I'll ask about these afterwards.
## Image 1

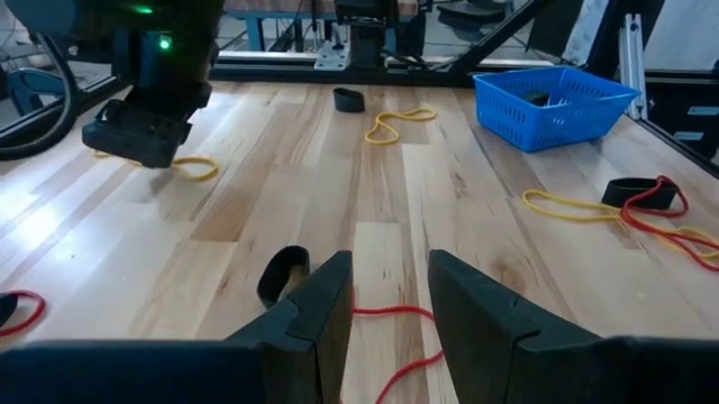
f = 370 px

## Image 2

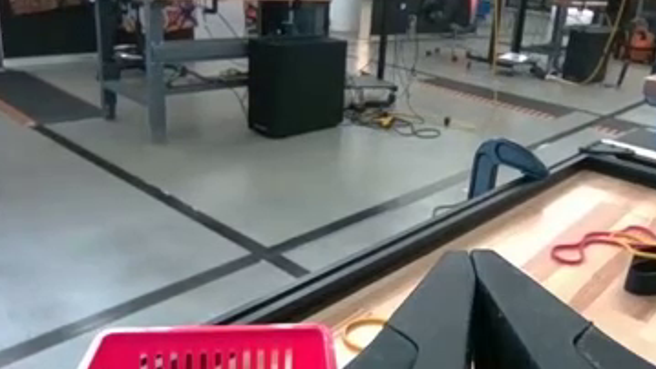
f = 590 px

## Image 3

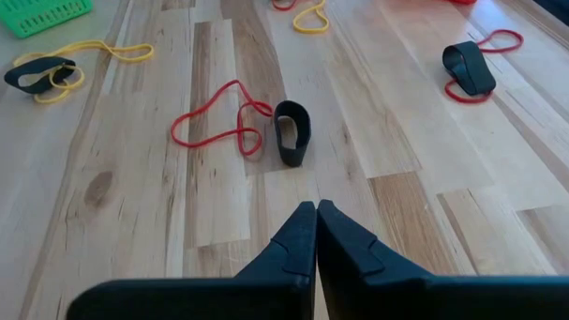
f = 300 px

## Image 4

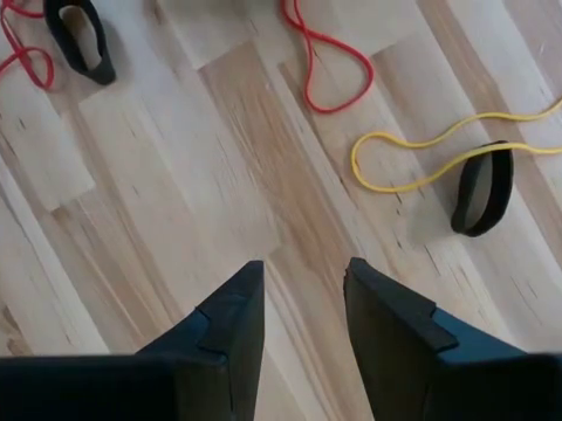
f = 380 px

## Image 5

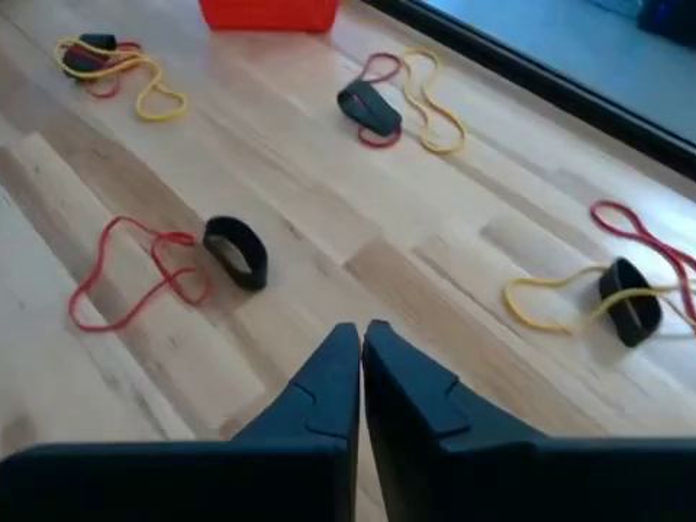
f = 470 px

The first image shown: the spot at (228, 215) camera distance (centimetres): 30.1
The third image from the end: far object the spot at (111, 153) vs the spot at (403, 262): spot at (111, 153)
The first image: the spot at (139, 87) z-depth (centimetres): 27.8
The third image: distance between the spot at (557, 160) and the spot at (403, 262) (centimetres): 24.2
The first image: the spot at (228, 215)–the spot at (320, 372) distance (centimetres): 26.2
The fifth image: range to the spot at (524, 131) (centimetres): 41.1
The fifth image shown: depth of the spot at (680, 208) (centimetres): 37.4
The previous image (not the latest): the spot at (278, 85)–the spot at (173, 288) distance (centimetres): 13.8
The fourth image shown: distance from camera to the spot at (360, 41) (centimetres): 22.6
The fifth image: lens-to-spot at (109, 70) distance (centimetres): 39.0
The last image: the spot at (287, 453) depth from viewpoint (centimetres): 3.4
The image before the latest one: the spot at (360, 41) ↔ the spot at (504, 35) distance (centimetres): 8.5
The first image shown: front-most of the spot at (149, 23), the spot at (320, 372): spot at (320, 372)
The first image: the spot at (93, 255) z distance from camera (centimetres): 26.0
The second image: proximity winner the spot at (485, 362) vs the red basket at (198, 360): spot at (485, 362)
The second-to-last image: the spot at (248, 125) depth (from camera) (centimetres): 22.8
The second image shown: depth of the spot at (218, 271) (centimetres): 224.0
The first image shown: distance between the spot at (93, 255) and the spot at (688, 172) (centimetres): 54.7
